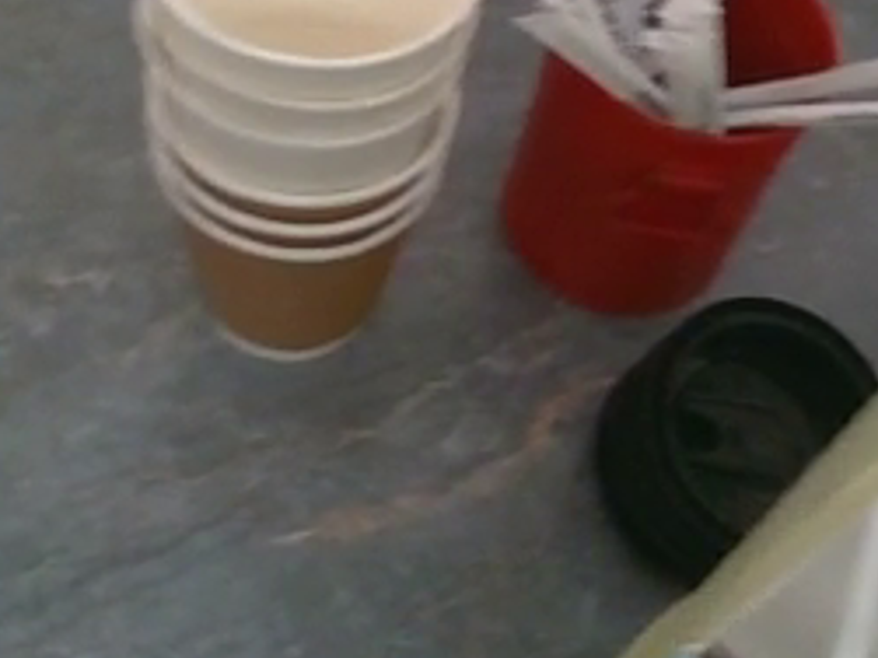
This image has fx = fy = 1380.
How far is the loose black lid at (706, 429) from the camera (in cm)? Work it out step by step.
True size ≈ 9.8 cm
Edge pixels: (617, 529), (814, 311)
Size in the image = √((814 - 617)² + (529 - 311)²) = 294 px
Distance = focal length × true size / size in the image = 1380 × 9.8 / 294 = 46.0 cm
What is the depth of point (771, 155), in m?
0.439
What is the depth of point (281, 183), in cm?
37.0
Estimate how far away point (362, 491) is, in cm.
46.2
